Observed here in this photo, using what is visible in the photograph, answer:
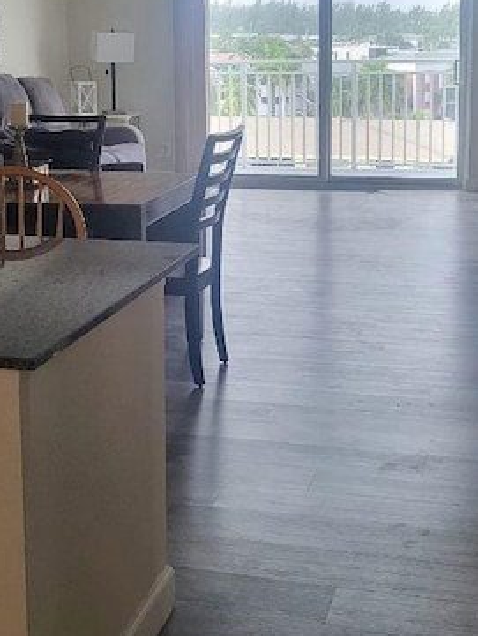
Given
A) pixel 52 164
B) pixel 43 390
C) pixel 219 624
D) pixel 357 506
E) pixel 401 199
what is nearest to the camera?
pixel 43 390

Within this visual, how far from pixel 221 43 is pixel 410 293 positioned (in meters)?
4.39

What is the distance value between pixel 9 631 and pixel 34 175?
5.14 ft

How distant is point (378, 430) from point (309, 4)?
5.94 metres

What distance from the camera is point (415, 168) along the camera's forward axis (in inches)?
363

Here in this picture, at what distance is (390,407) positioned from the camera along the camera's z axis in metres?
4.07

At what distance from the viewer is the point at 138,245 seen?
2.71 metres

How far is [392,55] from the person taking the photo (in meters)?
8.99

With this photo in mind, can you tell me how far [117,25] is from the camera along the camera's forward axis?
31.0ft

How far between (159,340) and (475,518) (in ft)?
3.78

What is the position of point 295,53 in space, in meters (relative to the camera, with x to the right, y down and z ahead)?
(0.48, -2.22, 9.16)

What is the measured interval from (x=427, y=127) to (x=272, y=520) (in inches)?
254

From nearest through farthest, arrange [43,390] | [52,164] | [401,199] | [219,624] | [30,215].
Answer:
[43,390] → [219,624] → [30,215] → [52,164] → [401,199]

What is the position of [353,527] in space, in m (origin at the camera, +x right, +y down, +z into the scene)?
(0.31, 0.57, 3.15)

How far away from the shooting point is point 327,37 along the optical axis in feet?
29.4

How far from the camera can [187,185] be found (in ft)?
14.4

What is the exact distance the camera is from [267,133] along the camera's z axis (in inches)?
370

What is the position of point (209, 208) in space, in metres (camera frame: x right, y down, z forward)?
(-0.13, -0.47, 4.70)

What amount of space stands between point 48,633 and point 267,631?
0.73 metres

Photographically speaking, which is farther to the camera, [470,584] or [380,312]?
[380,312]

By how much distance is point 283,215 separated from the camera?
7.90 meters

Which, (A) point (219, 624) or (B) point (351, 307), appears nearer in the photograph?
(A) point (219, 624)

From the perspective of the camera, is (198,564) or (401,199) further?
(401,199)
